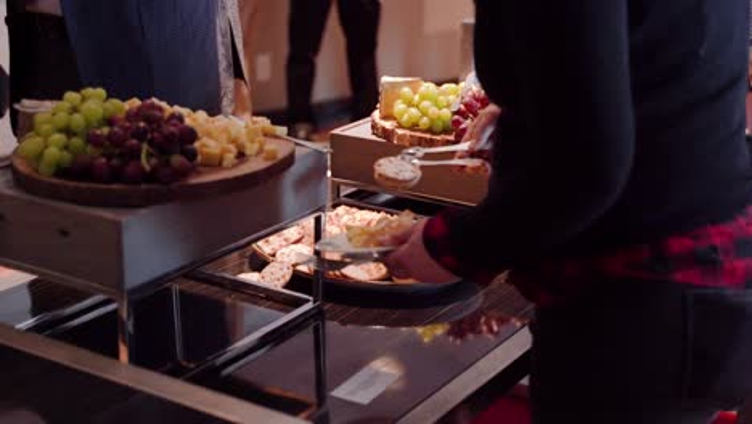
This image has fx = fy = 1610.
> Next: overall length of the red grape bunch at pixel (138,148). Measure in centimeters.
18.0 centimeters
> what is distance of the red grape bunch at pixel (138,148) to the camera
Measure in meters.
2.244 meters
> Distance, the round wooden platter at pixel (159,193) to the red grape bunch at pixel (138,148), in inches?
2.9 inches
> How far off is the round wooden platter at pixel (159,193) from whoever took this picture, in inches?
87.4 inches
